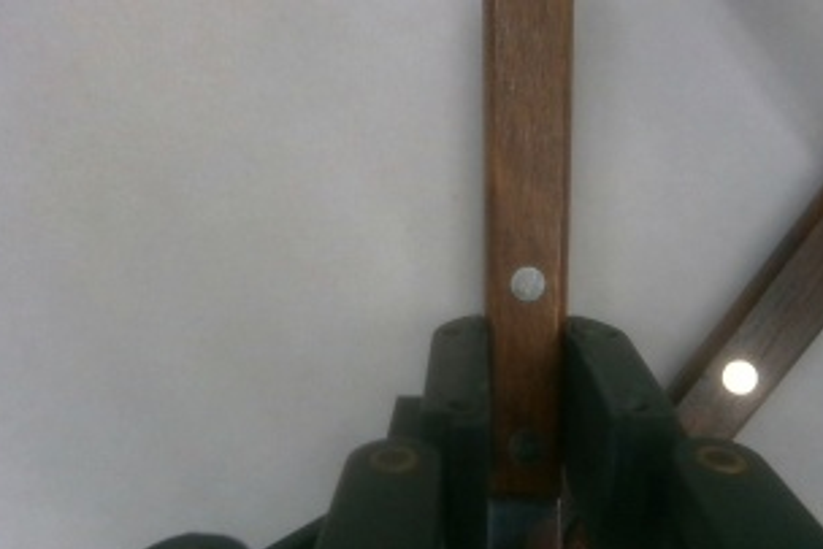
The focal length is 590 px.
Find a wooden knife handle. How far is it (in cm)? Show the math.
Location: (526, 204)
Edges: (485, 250), (567, 250)
Span in the image = 567 - 485 = 82 px
True span ~ 1.2 cm
Distance from the camera = focal length * true span / span in the image = 590 * 1.2 / 82 = 8.6 cm
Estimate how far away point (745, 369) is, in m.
0.104
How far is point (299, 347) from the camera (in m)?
0.118
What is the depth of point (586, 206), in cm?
11.6
